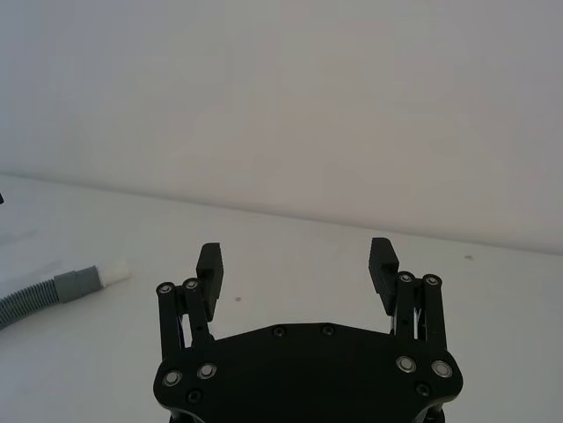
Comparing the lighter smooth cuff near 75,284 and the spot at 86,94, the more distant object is the spot at 86,94.
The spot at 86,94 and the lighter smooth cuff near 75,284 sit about 27.4 centimeters from each other.
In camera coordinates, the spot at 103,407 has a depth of 24.3 centimeters.
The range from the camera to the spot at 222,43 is 38.9 centimeters.
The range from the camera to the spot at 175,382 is 10.1 centimeters.
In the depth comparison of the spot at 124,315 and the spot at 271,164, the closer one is the spot at 124,315.
